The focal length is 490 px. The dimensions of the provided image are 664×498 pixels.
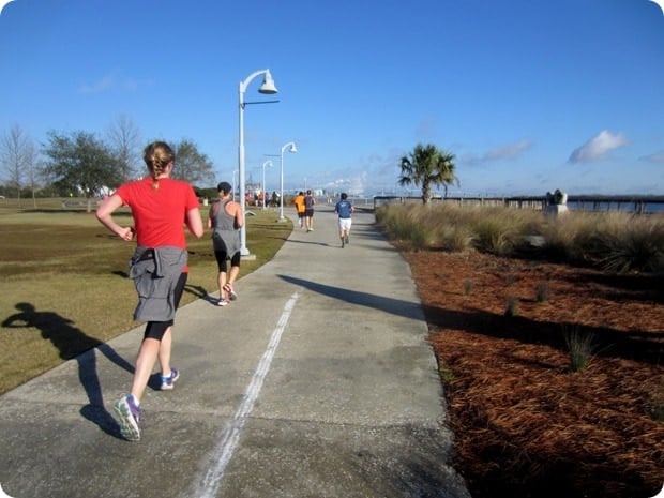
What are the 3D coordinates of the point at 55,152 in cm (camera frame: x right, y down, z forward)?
(-2792, -972, 4928)

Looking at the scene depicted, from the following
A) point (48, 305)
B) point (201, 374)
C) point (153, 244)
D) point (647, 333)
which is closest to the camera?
point (153, 244)

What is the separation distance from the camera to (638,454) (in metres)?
3.15

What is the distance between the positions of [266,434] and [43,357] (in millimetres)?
2967

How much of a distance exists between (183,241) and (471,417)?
2.60 meters

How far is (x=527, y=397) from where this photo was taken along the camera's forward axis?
4051mm

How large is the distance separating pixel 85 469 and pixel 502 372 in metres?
3.53

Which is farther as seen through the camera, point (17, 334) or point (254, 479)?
point (17, 334)

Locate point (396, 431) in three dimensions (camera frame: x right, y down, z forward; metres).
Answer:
(0.47, 1.32, 3.55)

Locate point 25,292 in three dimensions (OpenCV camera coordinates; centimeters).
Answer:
(-537, 77, 855)

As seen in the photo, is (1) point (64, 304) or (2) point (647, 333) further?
(1) point (64, 304)

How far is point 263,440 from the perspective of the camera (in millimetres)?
3379

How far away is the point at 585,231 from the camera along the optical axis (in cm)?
1252

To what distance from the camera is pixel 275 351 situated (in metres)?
5.36

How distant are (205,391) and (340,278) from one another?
6212 millimetres

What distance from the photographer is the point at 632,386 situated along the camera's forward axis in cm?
423

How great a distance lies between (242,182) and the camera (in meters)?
14.0

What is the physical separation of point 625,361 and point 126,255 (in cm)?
1347

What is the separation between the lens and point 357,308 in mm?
7547

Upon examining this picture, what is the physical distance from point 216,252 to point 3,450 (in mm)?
4850

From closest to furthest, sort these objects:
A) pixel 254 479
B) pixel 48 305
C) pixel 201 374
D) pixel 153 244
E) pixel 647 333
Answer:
pixel 254 479 < pixel 153 244 < pixel 201 374 < pixel 647 333 < pixel 48 305

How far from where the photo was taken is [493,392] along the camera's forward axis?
416cm

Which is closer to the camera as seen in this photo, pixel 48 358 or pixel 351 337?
pixel 48 358
